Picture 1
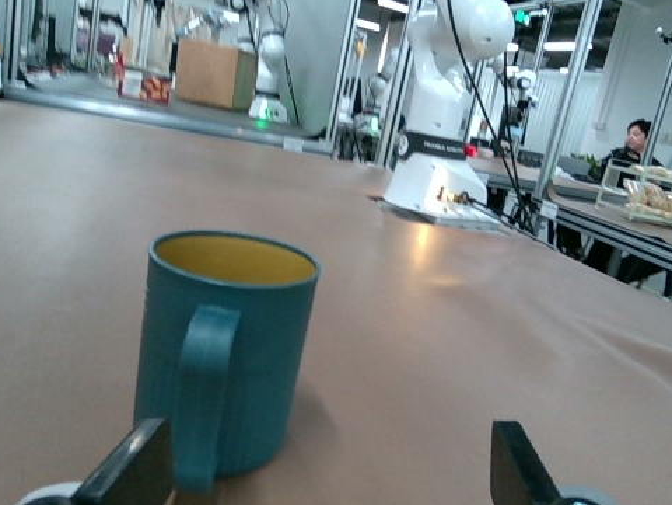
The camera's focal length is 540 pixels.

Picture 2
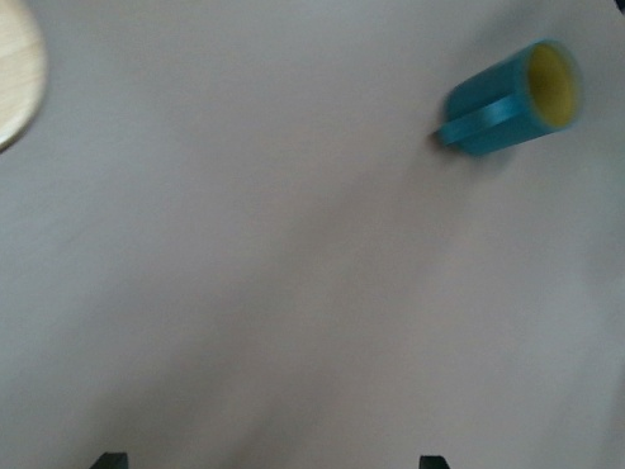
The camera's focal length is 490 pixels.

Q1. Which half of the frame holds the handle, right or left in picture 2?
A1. right

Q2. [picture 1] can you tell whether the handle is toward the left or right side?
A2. left

